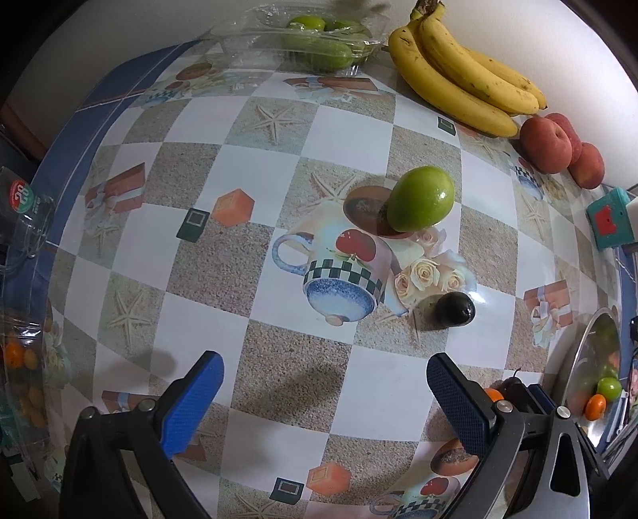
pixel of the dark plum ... 457,310
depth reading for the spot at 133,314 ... 5.7 inches
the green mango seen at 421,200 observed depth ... 5.3 inches
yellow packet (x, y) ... not in frame
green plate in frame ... N
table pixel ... 359,128
